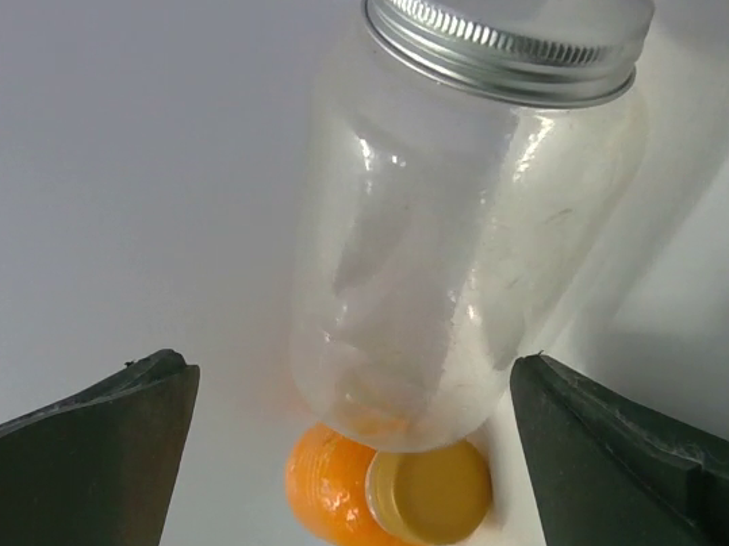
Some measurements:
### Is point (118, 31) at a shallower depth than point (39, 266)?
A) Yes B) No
A

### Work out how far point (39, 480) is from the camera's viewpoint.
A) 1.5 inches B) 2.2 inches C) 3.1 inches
C

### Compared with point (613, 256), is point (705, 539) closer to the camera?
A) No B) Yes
B

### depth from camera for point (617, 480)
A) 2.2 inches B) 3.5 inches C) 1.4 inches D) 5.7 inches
B

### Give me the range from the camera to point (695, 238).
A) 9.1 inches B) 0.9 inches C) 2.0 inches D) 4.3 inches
D

